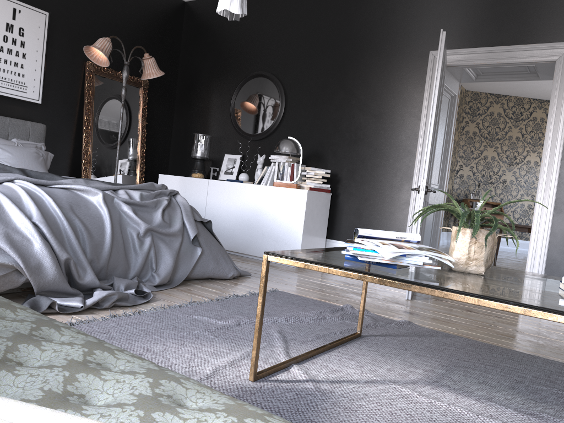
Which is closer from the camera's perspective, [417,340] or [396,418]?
[396,418]

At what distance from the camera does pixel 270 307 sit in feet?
11.4

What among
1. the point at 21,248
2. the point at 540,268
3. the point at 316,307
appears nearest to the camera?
the point at 21,248

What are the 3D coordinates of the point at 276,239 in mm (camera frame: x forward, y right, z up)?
(5598, -60, -213)

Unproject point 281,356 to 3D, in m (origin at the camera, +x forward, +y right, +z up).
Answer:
(2.43, 0.00, -0.67)

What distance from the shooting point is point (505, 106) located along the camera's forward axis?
1227 centimetres

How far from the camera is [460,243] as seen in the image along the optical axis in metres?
2.11

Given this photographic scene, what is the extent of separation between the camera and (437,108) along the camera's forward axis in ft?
15.3

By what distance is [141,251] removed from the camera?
3608mm

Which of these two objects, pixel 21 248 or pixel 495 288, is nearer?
pixel 495 288

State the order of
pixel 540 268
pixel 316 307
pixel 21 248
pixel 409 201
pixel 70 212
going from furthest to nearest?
pixel 409 201
pixel 540 268
pixel 316 307
pixel 70 212
pixel 21 248

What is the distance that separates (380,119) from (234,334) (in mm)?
3677

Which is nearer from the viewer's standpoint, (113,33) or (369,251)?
(369,251)

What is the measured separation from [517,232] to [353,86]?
8624 millimetres

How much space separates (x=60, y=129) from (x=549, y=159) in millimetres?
5478

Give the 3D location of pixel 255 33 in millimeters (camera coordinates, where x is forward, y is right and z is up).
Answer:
(6640, -356, 2548)

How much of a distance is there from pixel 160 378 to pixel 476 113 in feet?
42.0

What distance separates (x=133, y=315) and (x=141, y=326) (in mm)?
225

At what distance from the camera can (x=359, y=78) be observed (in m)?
5.77

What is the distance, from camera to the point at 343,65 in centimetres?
589

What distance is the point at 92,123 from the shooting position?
625cm

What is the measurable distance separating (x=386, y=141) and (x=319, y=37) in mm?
1636

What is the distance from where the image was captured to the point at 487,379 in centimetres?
246
